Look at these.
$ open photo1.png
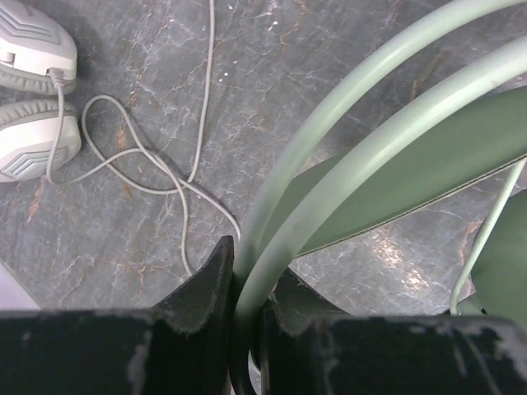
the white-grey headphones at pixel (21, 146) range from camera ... 29.5 cm
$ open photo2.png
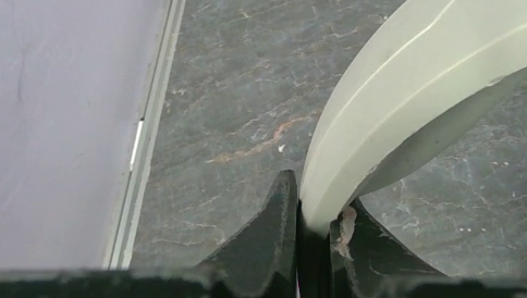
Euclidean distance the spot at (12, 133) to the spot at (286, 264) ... 55.2 cm
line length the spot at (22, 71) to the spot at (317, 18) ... 35.5 cm
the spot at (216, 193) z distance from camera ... 58.1 cm
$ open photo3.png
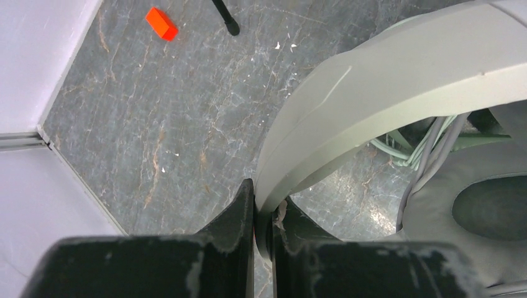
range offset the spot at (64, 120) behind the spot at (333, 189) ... 19.4 cm
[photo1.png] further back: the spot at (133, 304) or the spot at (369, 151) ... The spot at (133, 304)
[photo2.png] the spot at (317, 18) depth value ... 60.5 cm
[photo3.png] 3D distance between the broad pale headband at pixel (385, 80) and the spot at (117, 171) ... 60.8 cm
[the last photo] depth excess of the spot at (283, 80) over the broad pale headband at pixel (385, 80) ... 34.5 cm
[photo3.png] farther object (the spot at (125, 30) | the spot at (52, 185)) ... The spot at (52, 185)
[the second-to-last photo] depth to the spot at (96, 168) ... 66.8 cm
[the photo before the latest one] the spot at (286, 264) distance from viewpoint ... 8.3 cm
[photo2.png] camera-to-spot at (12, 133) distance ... 55.8 cm
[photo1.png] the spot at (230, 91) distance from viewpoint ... 32.7 cm
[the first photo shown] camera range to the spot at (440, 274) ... 31.5 cm
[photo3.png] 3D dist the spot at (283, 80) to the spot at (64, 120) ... 52.5 cm
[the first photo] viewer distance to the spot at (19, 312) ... 3.4 cm
